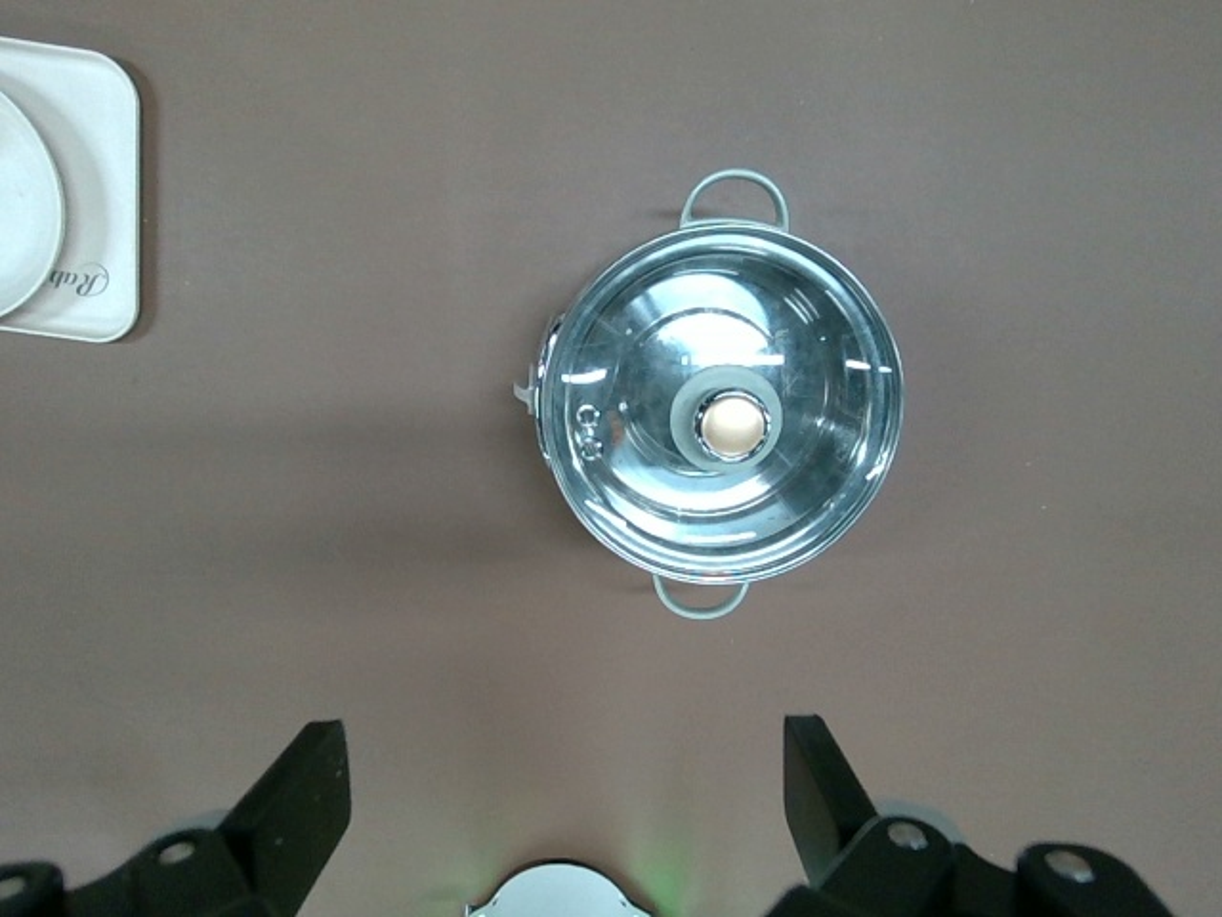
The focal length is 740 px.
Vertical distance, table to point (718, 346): 0.022 m
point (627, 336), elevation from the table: 0.024 m
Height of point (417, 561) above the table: 0.000 m
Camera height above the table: 0.616 m
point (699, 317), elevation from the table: 0.020 m
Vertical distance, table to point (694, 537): 0.101 m
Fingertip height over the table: 0.469 m
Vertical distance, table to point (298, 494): 0.000 m
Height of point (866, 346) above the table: 0.109 m
